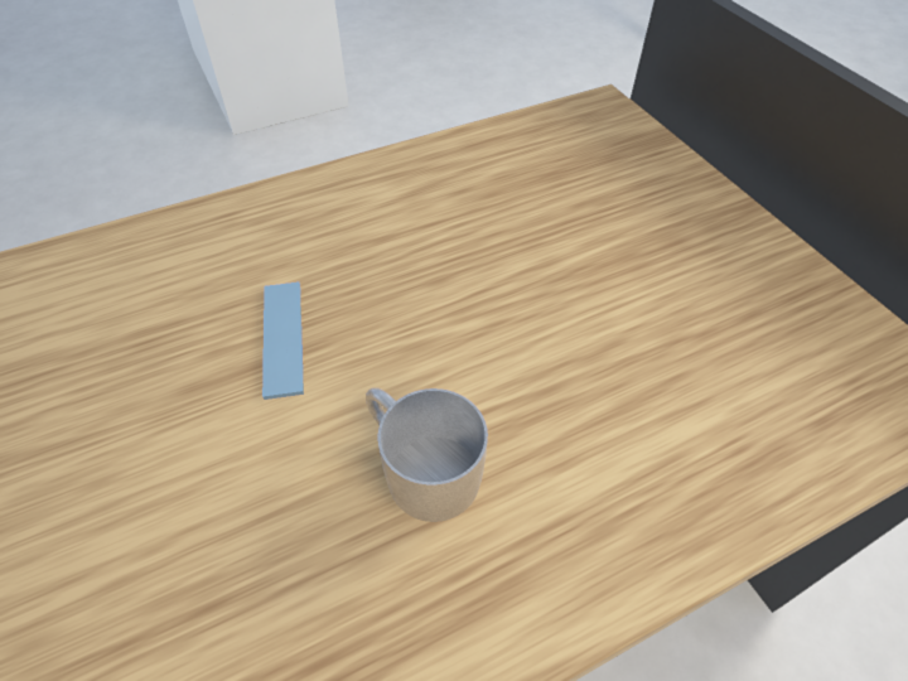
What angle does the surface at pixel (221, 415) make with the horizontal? 0 deg
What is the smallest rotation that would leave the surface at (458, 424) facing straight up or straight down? 88 deg
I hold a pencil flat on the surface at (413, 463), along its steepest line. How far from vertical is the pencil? 90 deg
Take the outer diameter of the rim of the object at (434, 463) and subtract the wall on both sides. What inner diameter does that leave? 2.8 in
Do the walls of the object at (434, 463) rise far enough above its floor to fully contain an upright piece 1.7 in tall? yep
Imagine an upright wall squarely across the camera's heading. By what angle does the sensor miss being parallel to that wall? 51 deg
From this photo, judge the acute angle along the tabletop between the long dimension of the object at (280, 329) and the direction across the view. 80 deg
